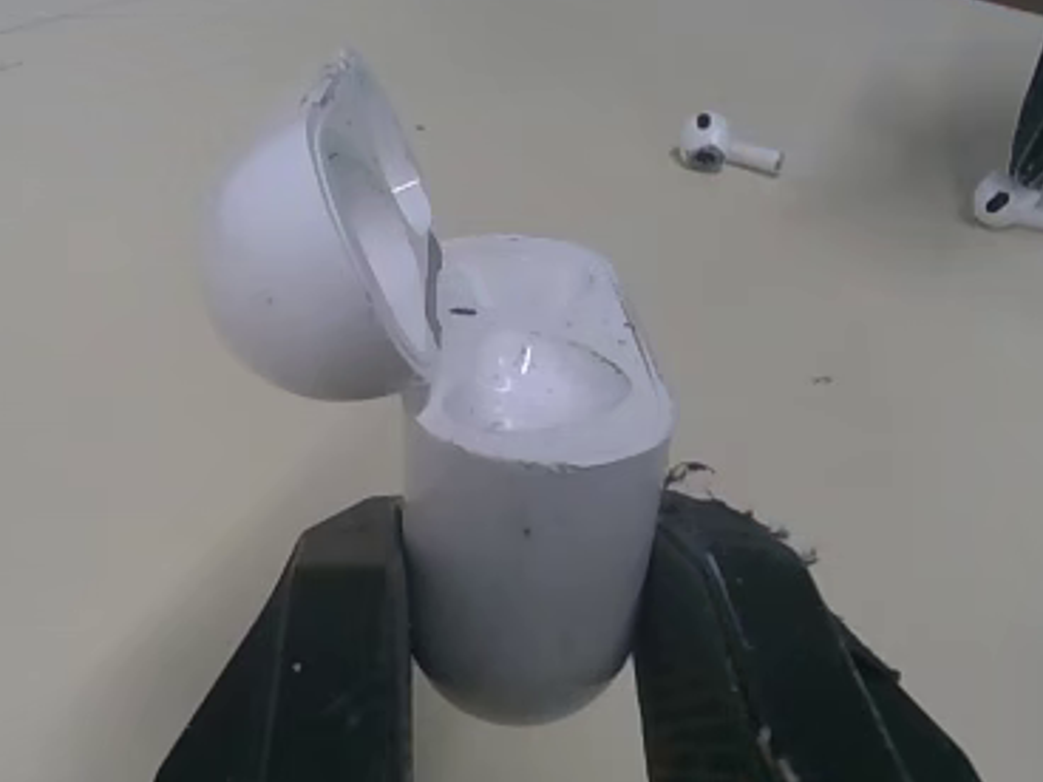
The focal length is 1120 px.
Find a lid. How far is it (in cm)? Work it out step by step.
Location: (321, 245)
Edge pixels: (321, 72), (321, 398)
Size in the image = 398 − 72 = 326 px
Actual size ≈ 2.5 cm
Distance = focal length × actual size / size in the image = 1120 × 2.5 / 326 = 8.6 cm
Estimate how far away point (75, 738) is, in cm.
14.7
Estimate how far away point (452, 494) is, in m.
0.080
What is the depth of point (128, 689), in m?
0.154
